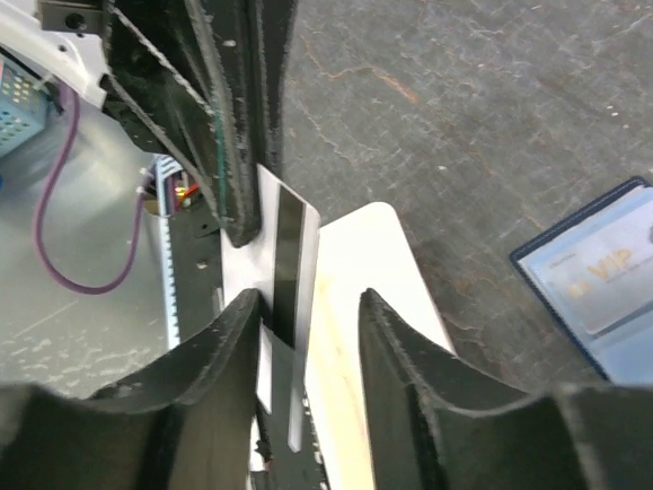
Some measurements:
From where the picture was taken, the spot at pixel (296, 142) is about 49.5 centimetres away.
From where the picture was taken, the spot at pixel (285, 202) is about 12.3 centimetres away.
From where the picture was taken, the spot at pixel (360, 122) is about 47.0 centimetres away.
